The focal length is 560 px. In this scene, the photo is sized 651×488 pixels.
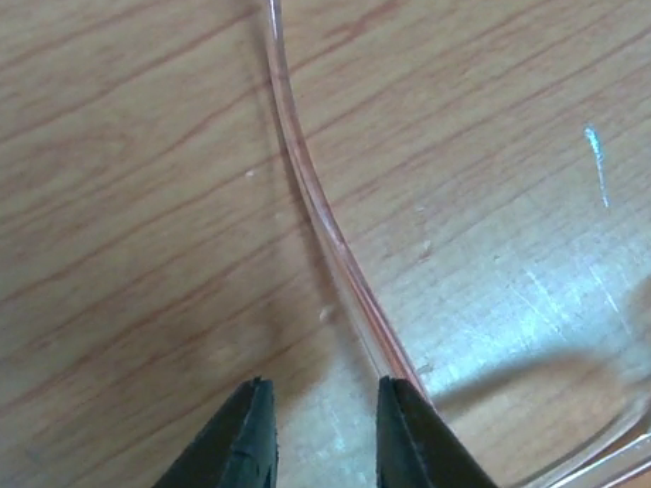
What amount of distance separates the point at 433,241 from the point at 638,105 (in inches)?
2.45

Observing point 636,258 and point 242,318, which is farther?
point 636,258

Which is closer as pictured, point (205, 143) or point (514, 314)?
point (205, 143)

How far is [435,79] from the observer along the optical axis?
0.377ft

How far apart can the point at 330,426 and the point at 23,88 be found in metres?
0.086

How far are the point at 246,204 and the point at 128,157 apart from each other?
0.023 m

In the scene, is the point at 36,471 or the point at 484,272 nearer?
the point at 36,471

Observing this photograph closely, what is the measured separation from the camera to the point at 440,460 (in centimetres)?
6.6

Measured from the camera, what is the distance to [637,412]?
136mm

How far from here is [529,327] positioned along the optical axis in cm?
12.6

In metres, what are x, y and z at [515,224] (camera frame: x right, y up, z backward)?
(0.042, 0.004, -0.123)

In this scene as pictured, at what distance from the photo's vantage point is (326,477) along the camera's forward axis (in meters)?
0.115

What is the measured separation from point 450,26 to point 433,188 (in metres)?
0.035

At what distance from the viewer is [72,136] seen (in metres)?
0.097

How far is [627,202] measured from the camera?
0.430 ft

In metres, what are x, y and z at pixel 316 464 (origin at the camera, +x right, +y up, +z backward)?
(-0.002, -0.044, -0.114)

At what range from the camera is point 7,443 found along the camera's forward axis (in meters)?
0.098

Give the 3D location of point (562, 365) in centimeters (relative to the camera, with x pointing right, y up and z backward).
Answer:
(5.5, -2.8, -12.9)

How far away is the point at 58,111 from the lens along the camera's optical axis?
9.6 cm

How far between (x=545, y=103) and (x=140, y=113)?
8.7 cm

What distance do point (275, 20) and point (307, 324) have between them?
0.197 feet
